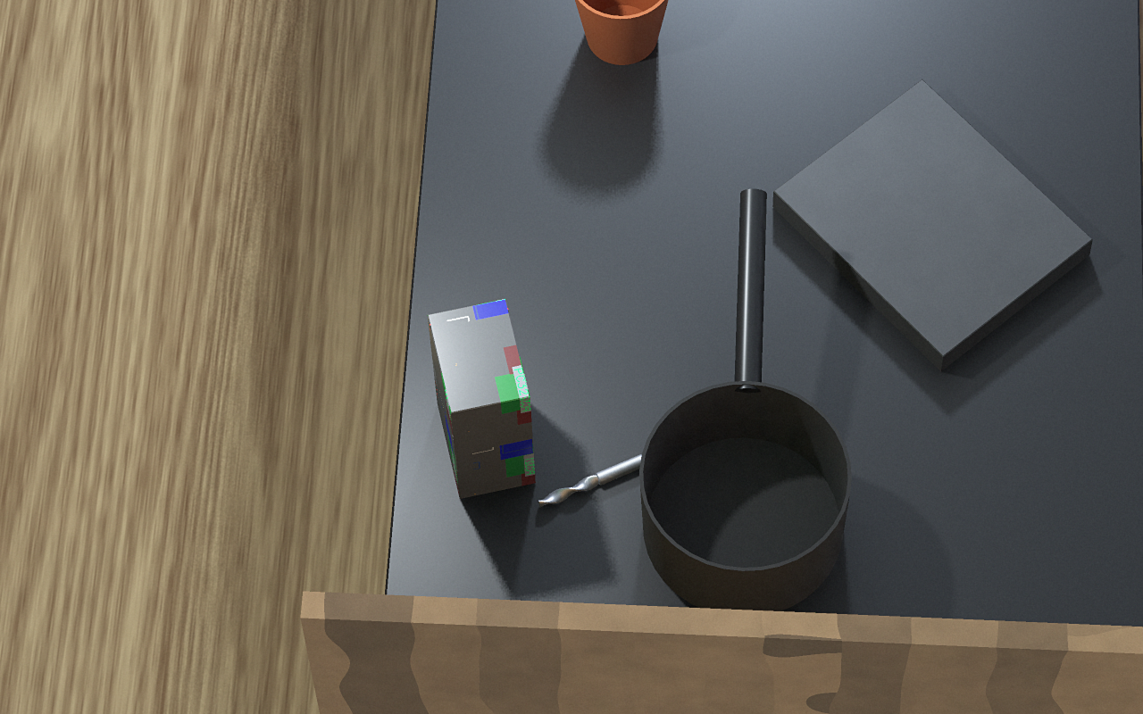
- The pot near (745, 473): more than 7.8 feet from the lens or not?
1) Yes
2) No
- 1
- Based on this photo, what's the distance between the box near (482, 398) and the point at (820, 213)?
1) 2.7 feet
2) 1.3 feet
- 2
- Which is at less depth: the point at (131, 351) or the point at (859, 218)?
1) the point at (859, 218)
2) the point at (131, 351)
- 1
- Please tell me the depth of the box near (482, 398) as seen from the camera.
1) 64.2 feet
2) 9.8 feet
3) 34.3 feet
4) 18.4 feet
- 2
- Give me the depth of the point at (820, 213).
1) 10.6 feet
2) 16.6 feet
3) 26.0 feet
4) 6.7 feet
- 1
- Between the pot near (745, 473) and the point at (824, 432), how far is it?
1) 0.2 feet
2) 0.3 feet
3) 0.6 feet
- 2
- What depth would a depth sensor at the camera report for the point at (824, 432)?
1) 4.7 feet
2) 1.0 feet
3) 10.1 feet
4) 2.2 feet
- 3
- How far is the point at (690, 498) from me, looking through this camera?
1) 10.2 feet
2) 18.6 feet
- 1
